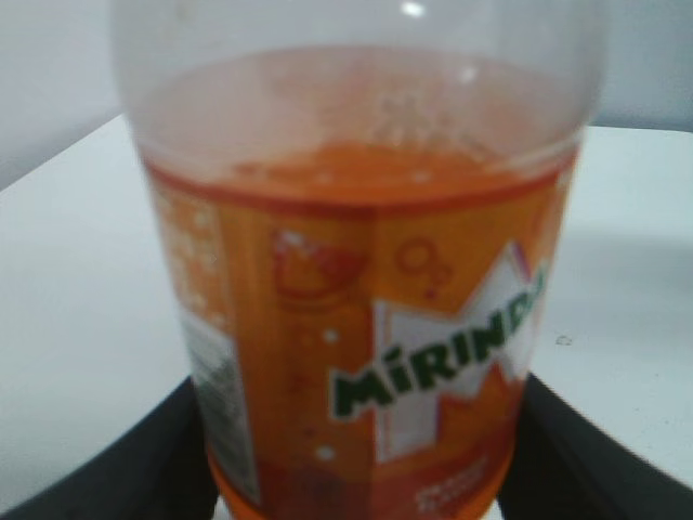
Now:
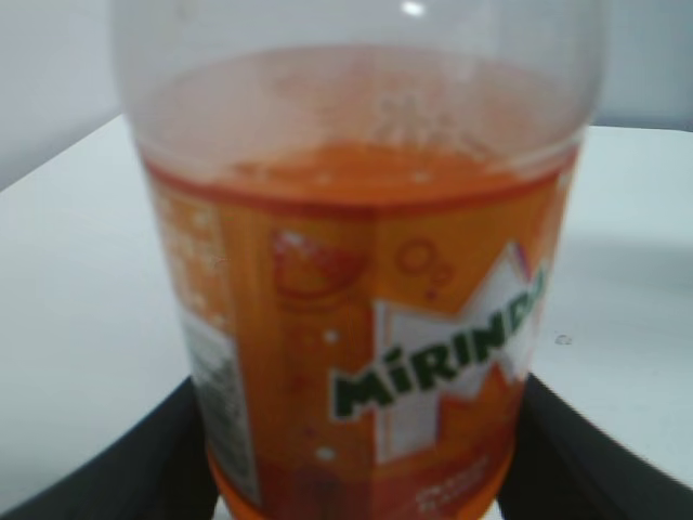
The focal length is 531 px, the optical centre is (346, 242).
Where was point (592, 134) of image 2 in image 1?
[592, 134]
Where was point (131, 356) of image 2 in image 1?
[132, 356]
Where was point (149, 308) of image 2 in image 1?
[150, 307]
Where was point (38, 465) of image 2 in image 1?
[39, 464]
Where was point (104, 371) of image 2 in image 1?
[105, 370]
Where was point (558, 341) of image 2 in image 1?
[558, 342]
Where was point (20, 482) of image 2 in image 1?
[21, 481]
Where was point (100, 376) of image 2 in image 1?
[101, 375]
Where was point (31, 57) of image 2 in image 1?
[31, 57]
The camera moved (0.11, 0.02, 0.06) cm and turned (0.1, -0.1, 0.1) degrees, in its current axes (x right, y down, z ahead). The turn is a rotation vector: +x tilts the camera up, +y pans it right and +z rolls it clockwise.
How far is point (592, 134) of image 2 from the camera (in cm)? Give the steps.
In image 1: (592, 134)
Lens distortion: small
Corrected for the turn = (592, 134) rotated by (-0.1, 0.1, -0.1) degrees = (593, 134)
Shift in x = 593 − 592 = 1 px, too small to triangulate
Depth by eye ≈ 49.6 cm
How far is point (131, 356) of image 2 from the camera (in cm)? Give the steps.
In image 1: (132, 356)
Lens distortion: small
Corrected for the turn = (132, 356) rotated by (-0.1, 0.1, -0.1) degrees = (133, 357)
Shift in x = 133 − 131 = 2 px, too small to triangulate
Depth by eye ≈ 25.9 cm
